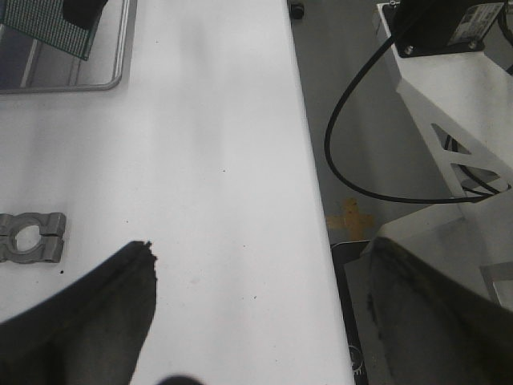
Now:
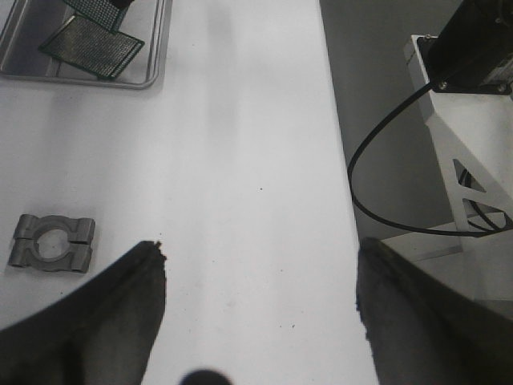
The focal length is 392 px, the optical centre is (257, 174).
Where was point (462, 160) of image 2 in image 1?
[440, 124]
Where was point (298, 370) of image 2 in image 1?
[261, 338]
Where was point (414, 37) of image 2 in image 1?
[379, 5]
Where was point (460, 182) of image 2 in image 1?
[445, 148]
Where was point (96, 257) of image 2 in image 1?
[68, 247]
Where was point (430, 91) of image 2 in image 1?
[396, 57]
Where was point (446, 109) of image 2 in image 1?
[414, 73]
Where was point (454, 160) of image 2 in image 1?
[433, 125]
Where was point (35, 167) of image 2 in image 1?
[12, 171]
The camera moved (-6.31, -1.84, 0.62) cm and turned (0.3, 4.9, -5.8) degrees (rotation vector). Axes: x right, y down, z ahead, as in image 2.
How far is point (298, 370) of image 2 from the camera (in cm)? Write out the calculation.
In image 1: (261, 338)
Lens distortion: small
With the camera's turn undone = (261, 338) rotated by (-0.3, -4.9, 5.8) degrees = (211, 339)
Disparity in x = 211 - 298 = -87 px
Pixels from centre = 211 - 257 = -46 px
Depth = (focal length × move right - pixels from centre × move ahead) / disparity = (392 × (-6.31) - (-46) × 0.62) / (-87) = (-2473.52 - (-28.52)) / (-87) = -2445 / (-87) = 28.1 cm
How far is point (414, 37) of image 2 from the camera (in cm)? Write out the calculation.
In image 1: (379, 5)
Lens distortion: small
With the camera's turn undone = (379, 5) rotated by (-0.3, -4.9, 5.8) degrees = (359, 23)
Disparity in x = 359 - 414 = -55 px
Pixels from centre = 359 - 257 = 102 px
Depth = (focal length × move right - pixels from centre × move ahead) / disparity = (392 × (-6.31) - 102 × 0.62) / (-55) = (-2473.52 - 63.24) / (-55) = -2536.76 / (-55) = 46.1 cm
